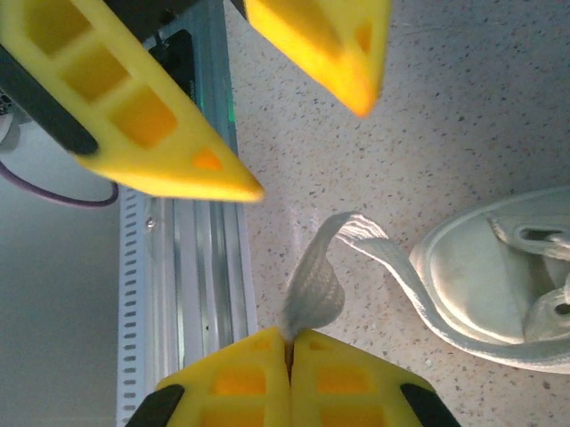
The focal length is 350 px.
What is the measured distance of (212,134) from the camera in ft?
0.245

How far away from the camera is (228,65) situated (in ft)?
1.233

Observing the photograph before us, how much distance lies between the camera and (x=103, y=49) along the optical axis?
0.067m

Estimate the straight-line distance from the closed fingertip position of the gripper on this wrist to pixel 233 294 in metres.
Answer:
0.222

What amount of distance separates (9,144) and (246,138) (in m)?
0.392

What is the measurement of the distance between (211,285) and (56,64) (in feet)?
0.895

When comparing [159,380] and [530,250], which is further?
[159,380]

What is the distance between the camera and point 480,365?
21.2 cm

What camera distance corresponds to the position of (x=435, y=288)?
190mm

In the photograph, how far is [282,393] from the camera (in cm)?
6.0

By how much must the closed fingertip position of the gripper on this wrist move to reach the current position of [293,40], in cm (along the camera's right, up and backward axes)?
(0.1, 8.5, -0.5)

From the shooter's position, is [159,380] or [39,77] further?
[159,380]

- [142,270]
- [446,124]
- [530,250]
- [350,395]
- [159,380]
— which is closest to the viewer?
[350,395]

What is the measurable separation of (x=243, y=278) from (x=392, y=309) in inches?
5.05

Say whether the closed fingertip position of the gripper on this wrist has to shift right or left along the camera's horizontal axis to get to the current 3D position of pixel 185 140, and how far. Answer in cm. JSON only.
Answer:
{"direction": "left", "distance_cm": 2.3}

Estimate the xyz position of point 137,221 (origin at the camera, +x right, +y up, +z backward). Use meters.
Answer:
(-0.165, -0.004, -0.385)

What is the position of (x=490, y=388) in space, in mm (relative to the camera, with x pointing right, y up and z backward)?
(123, -103, -208)

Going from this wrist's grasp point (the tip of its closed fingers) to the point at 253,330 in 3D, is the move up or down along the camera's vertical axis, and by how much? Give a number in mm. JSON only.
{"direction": "down", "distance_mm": 60}

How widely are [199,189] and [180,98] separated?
1.9 centimetres

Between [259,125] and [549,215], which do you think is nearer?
[549,215]

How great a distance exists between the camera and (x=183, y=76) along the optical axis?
1.315 ft

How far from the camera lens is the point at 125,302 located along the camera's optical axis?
369 mm

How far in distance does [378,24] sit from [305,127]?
0.775ft

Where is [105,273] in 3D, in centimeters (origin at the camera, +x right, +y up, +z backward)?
(-20.9, -6.5, -40.0)

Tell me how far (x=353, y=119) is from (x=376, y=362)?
9.84 inches

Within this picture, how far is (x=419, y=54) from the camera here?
27.7 cm

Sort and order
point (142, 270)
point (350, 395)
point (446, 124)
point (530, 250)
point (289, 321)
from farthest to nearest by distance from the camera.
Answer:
point (142, 270) → point (446, 124) → point (530, 250) → point (289, 321) → point (350, 395)
